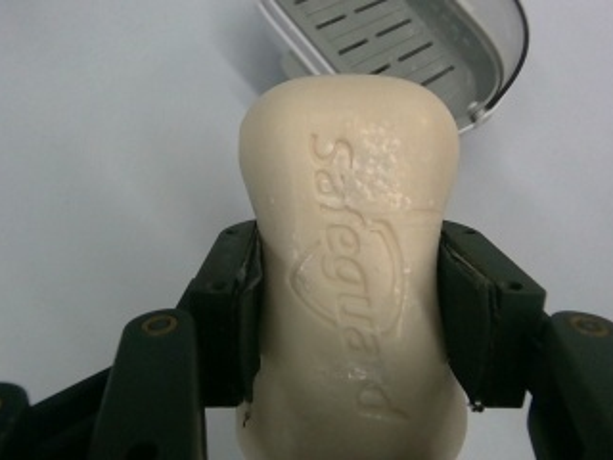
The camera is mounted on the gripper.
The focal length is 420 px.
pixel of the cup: not in view
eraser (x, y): not in frame
